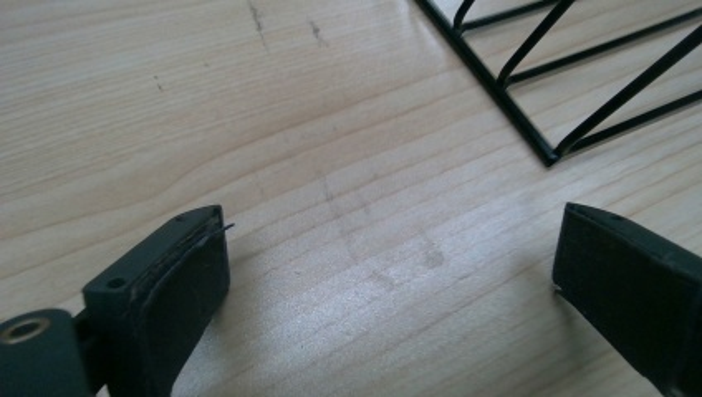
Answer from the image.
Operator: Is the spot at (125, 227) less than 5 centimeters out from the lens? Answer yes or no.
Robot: no
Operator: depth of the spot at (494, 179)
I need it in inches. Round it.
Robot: 5 inches
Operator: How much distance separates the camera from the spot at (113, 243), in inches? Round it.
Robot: 4 inches
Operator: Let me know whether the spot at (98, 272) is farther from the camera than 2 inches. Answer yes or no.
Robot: yes
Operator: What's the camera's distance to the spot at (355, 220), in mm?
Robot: 111 millimeters
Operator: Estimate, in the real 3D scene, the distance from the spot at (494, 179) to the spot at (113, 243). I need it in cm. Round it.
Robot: 12 centimeters
